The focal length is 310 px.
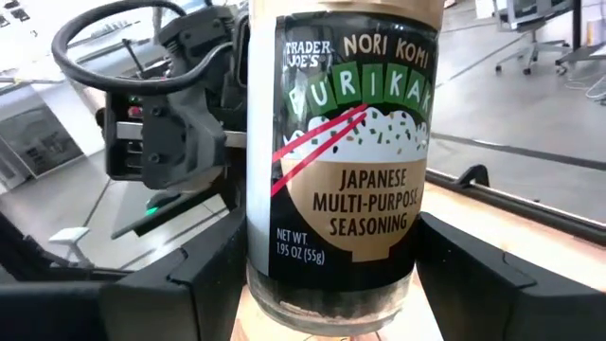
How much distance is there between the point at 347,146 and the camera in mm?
75

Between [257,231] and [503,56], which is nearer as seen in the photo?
[257,231]

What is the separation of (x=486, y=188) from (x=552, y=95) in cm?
274.0

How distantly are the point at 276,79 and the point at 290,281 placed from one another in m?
0.054

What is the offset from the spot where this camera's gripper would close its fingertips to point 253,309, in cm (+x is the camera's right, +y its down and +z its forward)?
(-10.4, 24.0, 46.9)

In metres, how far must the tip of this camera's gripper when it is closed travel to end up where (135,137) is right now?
0.128

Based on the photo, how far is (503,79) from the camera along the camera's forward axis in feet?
10.702

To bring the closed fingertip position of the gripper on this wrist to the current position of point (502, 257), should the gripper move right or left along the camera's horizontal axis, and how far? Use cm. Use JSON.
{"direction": "right", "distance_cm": 3.5}

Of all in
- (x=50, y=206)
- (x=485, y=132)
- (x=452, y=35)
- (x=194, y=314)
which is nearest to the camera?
(x=194, y=314)

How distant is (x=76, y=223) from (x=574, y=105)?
16.522 ft

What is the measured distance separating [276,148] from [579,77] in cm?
365.2

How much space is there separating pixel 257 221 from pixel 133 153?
0.129 metres

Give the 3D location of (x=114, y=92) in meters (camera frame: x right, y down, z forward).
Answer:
(-0.098, -0.041, 0.159)

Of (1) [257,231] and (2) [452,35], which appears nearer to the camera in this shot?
(1) [257,231]

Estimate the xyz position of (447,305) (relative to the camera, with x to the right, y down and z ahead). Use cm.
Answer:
(3.9, 3.6, 8.2)

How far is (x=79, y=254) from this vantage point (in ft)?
5.274

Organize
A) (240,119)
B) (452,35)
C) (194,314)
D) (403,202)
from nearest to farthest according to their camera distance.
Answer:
(194,314) < (403,202) < (240,119) < (452,35)

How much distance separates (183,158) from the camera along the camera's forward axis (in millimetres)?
165

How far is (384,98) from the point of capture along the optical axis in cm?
7.4

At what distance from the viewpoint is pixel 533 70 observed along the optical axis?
315.4cm

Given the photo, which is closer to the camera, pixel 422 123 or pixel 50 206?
pixel 422 123

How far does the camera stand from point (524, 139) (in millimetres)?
2208

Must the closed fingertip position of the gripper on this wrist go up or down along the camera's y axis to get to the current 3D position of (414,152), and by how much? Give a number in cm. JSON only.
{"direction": "up", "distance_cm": 2.4}

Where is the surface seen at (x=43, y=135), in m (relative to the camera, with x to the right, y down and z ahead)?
(-4.002, -0.552, 4.698)

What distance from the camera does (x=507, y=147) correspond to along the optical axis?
7.207 ft

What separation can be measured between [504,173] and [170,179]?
2.270 m

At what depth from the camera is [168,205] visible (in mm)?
1036
